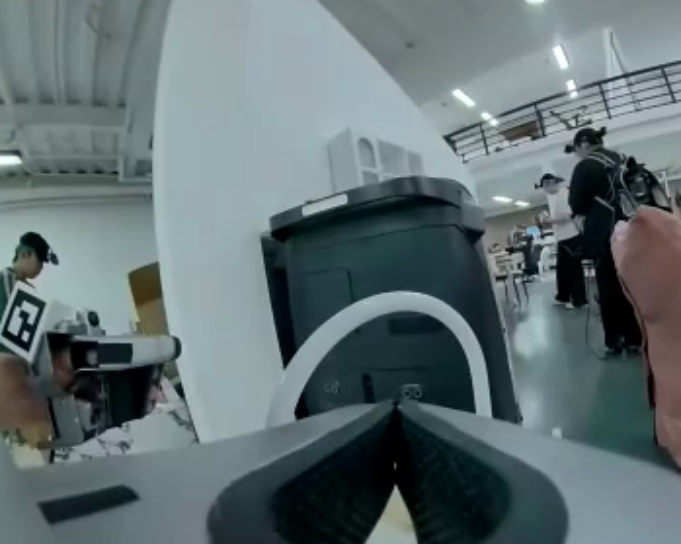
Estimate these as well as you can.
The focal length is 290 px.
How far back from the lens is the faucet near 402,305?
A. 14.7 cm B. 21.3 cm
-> B
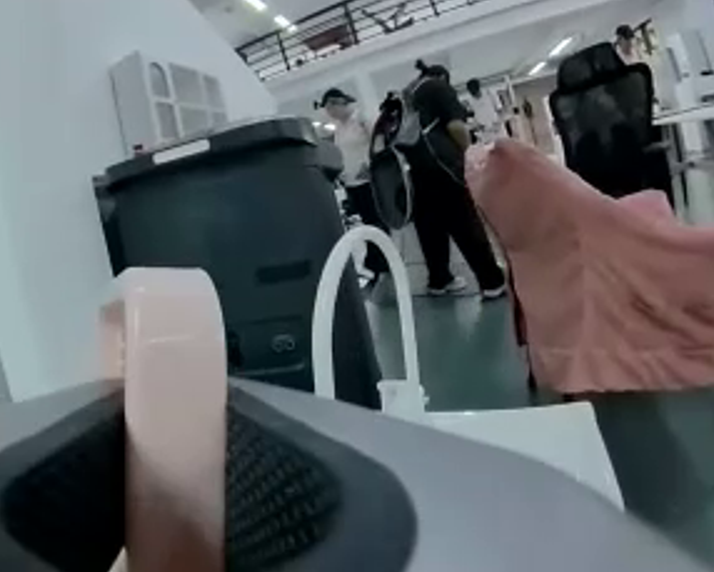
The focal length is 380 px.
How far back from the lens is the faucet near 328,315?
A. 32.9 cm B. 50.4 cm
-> A
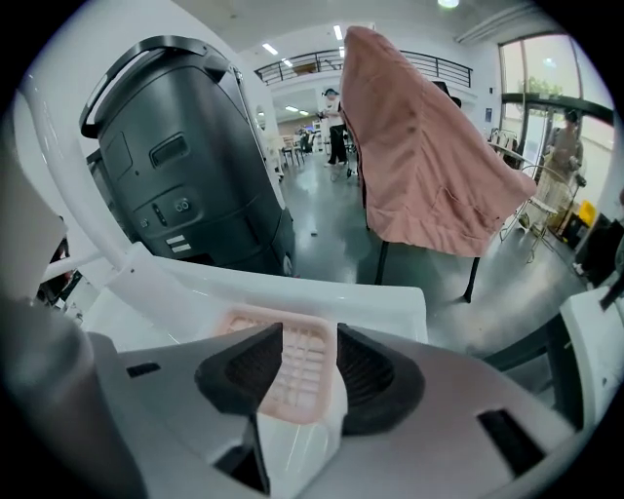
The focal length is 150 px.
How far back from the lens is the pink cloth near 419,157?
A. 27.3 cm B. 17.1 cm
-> A
